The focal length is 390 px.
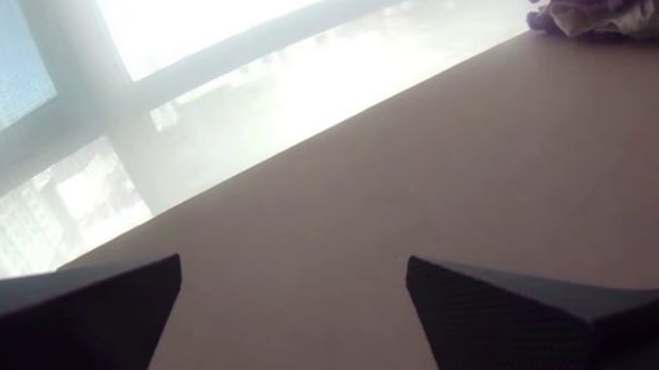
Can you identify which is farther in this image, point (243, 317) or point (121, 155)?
point (121, 155)

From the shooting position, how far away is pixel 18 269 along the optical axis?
0.59 metres

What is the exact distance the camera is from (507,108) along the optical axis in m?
0.42

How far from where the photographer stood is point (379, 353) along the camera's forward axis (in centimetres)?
21.2

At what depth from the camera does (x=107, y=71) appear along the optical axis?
562mm

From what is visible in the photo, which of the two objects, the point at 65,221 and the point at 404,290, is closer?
the point at 404,290

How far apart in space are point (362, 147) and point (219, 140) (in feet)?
1.07

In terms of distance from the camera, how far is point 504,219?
0.894ft

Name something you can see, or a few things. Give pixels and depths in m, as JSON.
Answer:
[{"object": "bench", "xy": [476, 162], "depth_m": 0.352}]

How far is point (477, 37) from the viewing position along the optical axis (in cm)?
82.9

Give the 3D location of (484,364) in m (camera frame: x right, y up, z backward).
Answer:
(0.034, -0.038, -0.072)

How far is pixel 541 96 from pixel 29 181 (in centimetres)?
83.0

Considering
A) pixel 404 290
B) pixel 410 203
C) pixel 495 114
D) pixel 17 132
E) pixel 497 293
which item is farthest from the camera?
pixel 17 132

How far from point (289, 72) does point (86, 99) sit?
1.225 ft

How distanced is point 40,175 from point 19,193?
0.06m

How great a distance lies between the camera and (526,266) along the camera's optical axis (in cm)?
22.7

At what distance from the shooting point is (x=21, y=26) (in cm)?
46.8

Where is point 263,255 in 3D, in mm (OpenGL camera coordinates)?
(-58, -63, -339)
